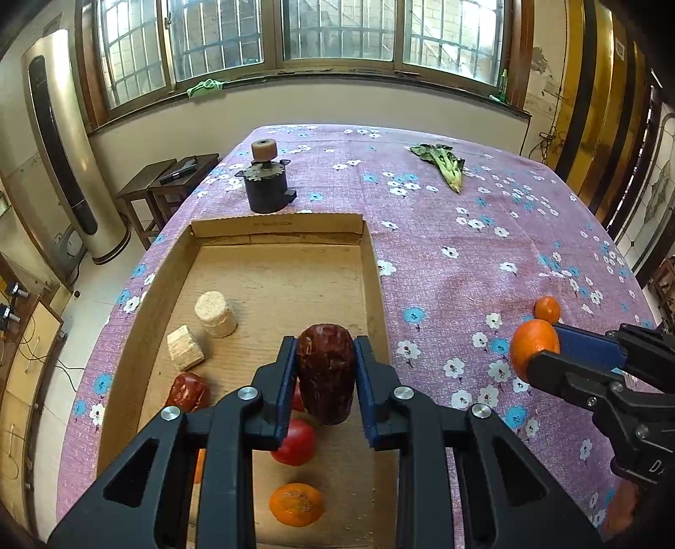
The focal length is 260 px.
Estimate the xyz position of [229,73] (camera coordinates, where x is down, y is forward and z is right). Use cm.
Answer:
(-109.9, 101.9, -51.5)

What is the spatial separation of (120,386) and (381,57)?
1.553m

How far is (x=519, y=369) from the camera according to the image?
96mm

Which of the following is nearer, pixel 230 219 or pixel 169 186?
pixel 230 219

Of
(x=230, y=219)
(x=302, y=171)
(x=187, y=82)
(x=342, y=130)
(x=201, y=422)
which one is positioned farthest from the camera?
(x=187, y=82)

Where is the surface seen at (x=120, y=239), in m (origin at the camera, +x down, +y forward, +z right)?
(-0.270, 1.441, -1.472)

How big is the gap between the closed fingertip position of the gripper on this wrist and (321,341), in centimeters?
2.8

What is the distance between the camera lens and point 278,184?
0.317 m

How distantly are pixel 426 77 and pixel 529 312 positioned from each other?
1.306 metres

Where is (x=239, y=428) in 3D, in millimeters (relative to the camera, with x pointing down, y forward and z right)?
(43, 63, -24)

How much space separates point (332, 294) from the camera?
0.244m

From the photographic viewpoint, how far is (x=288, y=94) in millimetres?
1023

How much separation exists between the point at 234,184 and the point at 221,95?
107.1 cm

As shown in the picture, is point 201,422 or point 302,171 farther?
point 302,171

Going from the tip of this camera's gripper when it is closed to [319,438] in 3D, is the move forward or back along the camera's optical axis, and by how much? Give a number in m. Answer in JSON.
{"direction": "forward", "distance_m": 0.027}

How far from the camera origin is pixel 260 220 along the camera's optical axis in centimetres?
27.0

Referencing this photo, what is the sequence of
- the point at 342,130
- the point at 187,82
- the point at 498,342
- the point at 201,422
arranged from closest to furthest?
the point at 201,422
the point at 498,342
the point at 342,130
the point at 187,82

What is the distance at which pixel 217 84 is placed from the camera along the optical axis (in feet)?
3.088

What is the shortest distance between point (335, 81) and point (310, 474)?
1.339m

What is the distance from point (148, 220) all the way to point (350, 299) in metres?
1.844

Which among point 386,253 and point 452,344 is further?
point 386,253

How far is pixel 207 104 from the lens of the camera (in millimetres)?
1042

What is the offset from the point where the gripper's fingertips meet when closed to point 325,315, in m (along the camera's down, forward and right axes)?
(-0.001, 0.098, 0.000)

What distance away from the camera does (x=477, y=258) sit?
0.902ft

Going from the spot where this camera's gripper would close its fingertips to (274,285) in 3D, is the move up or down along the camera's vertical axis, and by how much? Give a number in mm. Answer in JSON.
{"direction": "up", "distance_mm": 27}

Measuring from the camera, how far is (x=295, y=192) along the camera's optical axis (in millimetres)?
336

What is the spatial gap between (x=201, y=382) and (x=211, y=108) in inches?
55.33
